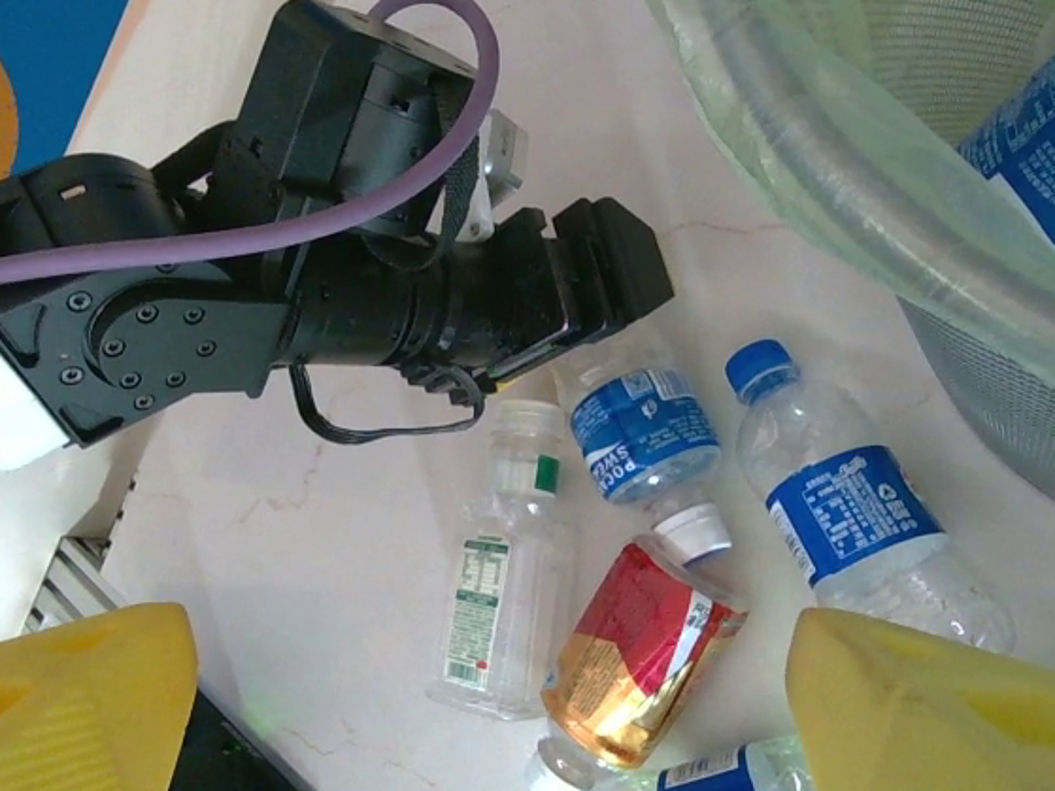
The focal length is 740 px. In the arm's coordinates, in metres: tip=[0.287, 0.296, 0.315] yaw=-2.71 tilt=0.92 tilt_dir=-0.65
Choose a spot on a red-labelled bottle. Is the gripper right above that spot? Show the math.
Red-labelled bottle: at (636, 652)
Where the gripper would land: (836, 626)
Offset right in the picture ≈ -0.073 m
Offset up in the picture ≈ -0.010 m
Picture right, in the arm's axes = (cos(yaw), sin(yaw)) = (cos(-2.71), sin(-2.71)) = (-0.908, -0.418)
Picture up, in the arm's axes = (-sin(yaw), cos(yaw)) = (0.418, -0.908)
Move = offset right · picture right + offset up · picture up = -0.073 · (-0.908, -0.418) + (-0.010) · (0.418, -0.908) = (0.062, 0.040) m
Target = tip + move = (0.287, 0.296) + (0.062, 0.040) = (0.349, 0.336) m
Length of the move = √(0.062² + 0.040²) = 0.074 m
Lined up (within 0.02 m)? 0.074 ≥ 0.02, so no
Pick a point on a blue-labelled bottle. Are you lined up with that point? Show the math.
Blue-labelled bottle: at (1033, 133)
Where the gripper would land: (836, 626)
Offset right in the picture ≈ 0.088 m
Offset up in the picture ≈ 0.127 m
Picture right, in the arm's axes = (cos(yaw), sin(yaw)) = (cos(-2.71), sin(-2.71)) = (-0.908, -0.418)
Picture up, in the arm's axes = (-sin(yaw), cos(yaw)) = (0.418, -0.908)
Move = offset right · picture right + offset up · picture up = 0.088 · (-0.908, -0.418) + 0.127 · (0.418, -0.908) = (-0.027, -0.152) m
Target = tip + move = (0.287, 0.296) + (-0.027, -0.152) = (0.260, 0.144) m
Length of the move = √((-0.027)² + (-0.152)²) = 0.154 m
Lined up (within 0.02 m)? 0.154 ≥ 0.02, so no
